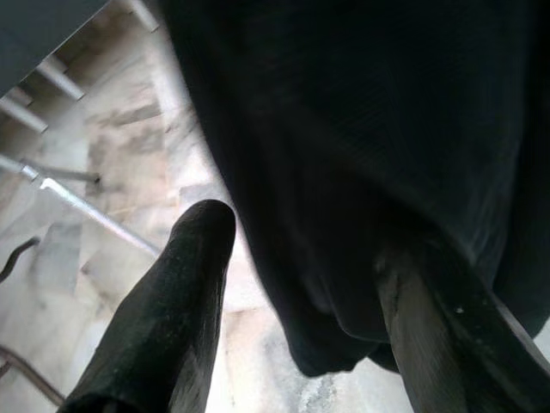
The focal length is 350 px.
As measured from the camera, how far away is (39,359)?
892mm

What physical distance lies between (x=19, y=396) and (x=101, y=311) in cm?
29.3

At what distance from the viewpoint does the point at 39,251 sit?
104.2 cm

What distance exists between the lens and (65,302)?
93.0 cm

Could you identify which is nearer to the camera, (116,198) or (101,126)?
(116,198)

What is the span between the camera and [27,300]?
3.230 feet

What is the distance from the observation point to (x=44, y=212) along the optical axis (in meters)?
1.105

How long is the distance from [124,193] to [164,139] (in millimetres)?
201

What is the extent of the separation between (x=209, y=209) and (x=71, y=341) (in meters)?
0.997

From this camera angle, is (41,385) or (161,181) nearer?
(41,385)

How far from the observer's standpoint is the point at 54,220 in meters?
1.071

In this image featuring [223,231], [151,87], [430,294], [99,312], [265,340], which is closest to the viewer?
[430,294]

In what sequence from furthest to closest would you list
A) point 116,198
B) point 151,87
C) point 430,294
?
1. point 151,87
2. point 116,198
3. point 430,294

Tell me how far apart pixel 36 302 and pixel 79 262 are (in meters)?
0.166

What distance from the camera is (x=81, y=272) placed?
95.3 cm

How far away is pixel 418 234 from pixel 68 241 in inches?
45.06

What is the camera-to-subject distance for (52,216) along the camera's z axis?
3.555 ft

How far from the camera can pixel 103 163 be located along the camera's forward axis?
1.110m

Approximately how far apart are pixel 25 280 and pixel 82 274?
22.5 centimetres

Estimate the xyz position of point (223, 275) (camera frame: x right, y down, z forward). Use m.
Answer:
(-0.012, 0.016, 0.081)

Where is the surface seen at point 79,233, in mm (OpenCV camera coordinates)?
(-571, 76, 1010)

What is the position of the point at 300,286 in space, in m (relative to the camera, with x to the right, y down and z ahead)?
(0.010, 0.028, 0.123)

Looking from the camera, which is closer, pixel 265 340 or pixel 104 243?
pixel 265 340
